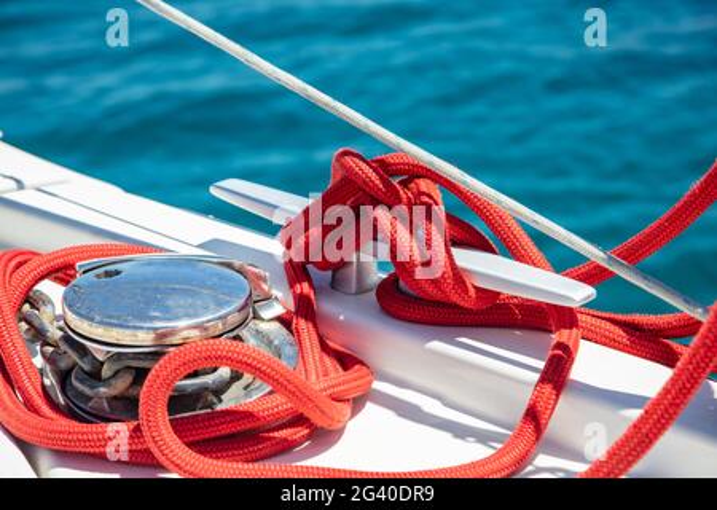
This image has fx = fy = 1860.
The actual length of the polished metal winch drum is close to eighteen centimetres.
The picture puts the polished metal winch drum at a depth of one hundred thirty-three centimetres.
